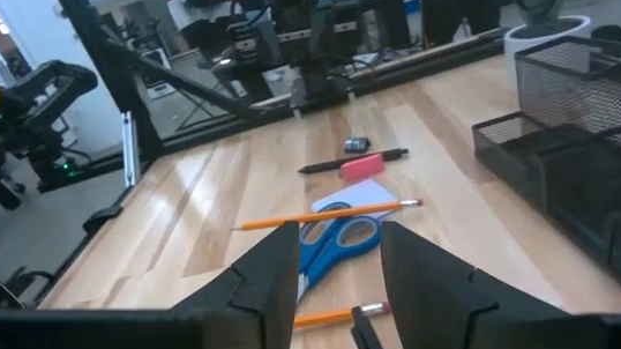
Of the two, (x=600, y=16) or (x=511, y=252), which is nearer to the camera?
(x=511, y=252)

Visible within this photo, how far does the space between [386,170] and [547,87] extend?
182 millimetres

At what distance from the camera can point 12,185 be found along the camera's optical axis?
0.724 meters

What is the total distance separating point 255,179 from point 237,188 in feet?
0.096

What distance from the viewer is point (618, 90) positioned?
0.927ft

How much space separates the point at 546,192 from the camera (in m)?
0.294

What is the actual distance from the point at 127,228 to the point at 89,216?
0.133m

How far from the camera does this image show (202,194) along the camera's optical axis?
1.792ft

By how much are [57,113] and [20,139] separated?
82 millimetres

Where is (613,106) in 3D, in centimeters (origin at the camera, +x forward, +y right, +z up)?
(29.2, 23.6, 5.3)

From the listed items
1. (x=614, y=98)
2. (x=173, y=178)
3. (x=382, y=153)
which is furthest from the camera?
(x=173, y=178)

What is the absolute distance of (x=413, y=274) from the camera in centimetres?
8.1

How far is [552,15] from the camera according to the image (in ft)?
1.524

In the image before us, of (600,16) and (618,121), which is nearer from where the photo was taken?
(618,121)

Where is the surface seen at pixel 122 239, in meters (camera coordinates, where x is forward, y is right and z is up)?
(0.500, -0.253, -0.088)

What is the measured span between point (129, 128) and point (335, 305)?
1.892 ft

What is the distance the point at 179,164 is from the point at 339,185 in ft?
1.213

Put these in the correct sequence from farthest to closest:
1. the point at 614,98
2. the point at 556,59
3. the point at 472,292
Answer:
the point at 556,59 > the point at 614,98 > the point at 472,292

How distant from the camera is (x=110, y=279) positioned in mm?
426

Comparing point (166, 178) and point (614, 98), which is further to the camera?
point (166, 178)

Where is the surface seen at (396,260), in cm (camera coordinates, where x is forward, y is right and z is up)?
(9.1, 2.1, -2.1)

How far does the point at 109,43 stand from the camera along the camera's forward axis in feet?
2.149

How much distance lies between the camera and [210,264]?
0.393 meters
